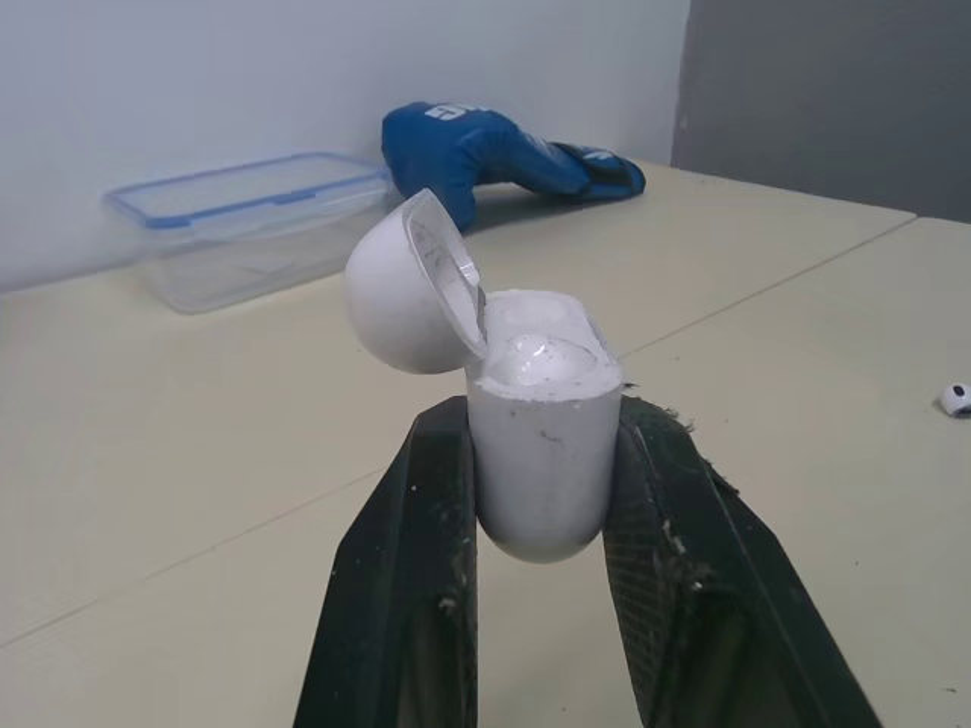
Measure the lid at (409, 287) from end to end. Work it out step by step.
Physical span ≈ 2.0 cm
Edges: (378, 225), (451, 370)
Span in pixels = √((451 - 378)² + (370 - 225)²) = 162 px
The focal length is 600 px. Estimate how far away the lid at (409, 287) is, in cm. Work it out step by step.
Distance from the camera = focal length × physical span / span in pixels = 600 × 2.0 / 162 = 7.4 cm
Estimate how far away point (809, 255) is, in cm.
49.1
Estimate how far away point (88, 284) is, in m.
0.50
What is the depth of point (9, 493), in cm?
27.3
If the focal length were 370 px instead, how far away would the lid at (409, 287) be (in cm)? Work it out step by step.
Distance from the camera = focal length × physical span / span in pixels = 370 × 2.0 / 162 = 4.6 cm
